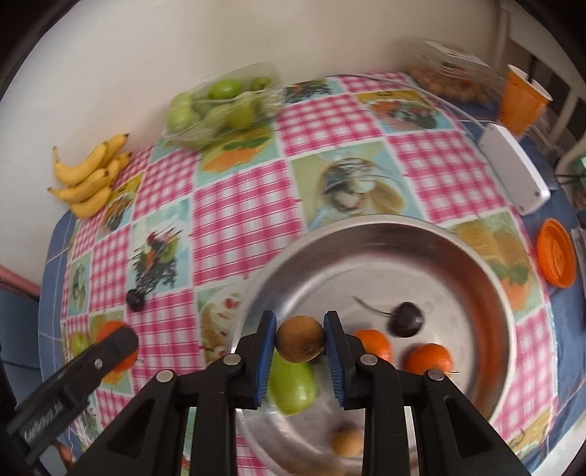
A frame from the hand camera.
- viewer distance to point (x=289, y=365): 14.6 centimetres.
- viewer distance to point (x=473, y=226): 17.6 centimetres.
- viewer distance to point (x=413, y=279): 17.3 centimetres.
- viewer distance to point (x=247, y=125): 27.2 centimetres.
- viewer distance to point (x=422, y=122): 22.7 centimetres.
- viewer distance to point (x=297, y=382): 13.9 centimetres.
